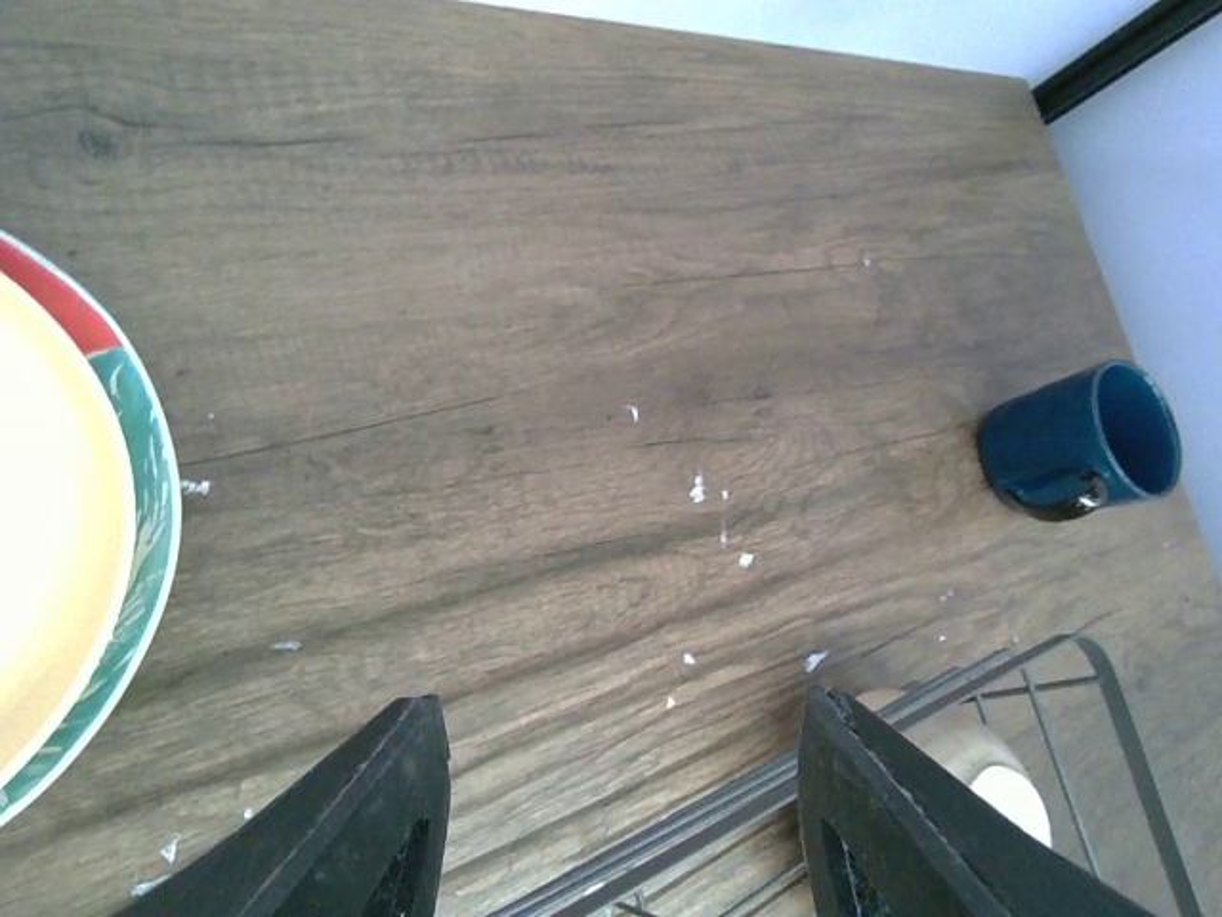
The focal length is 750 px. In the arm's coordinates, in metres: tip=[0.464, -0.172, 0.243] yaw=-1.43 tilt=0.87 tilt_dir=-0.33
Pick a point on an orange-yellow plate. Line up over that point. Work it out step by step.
Orange-yellow plate: at (65, 472)
Going straight down, the gripper lands at: (344, 717)
Offset right in the image ≈ -0.099 m
Offset up in the image ≈ 0.075 m
Image right, in the arm's axes = (cos(yaw), sin(yaw)) = (cos(-1.43), sin(-1.43)) = (0.140, -0.990)
Image up, in the arm's axes = (-sin(yaw), cos(yaw)) = (0.990, 0.140)
Move = offset right · image right + offset up · image up = -0.099 · (0.140, -0.990) + 0.075 · (0.990, 0.140) = (0.060, 0.109) m
Target = tip + move = (0.464, -0.172) + (0.060, 0.109) = (0.524, -0.063) m
Distance to move = √(0.060² + 0.109²) = 0.124 m
Lined up before moving (within 0.02 m)? 0.124 ≥ 0.02, so no
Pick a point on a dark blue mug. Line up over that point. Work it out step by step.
Dark blue mug: at (1083, 444)
Going straight down, the gripper lands at: (344, 717)
Offset right in the image ≈ 0.393 m
Offset up in the image ≈ 0.151 m
Image right, in the arm's axes = (cos(yaw), sin(yaw)) = (cos(-1.43), sin(-1.43)) = (0.140, -0.990)
Image up, in the arm's axes = (-sin(yaw), cos(yaw)) = (0.990, 0.140)
Move = offset right · image right + offset up · image up = 0.393 · (0.140, -0.990) + 0.151 · (0.990, 0.140) = (0.205, -0.368) m
Target = tip + move = (0.464, -0.172) + (0.205, -0.368) = (0.669, -0.540) m
Distance to move = √(0.205² + (-0.368)²) = 0.421 m
Lined up before moving (within 0.02 m)? 0.421 ≥ 0.02, so no
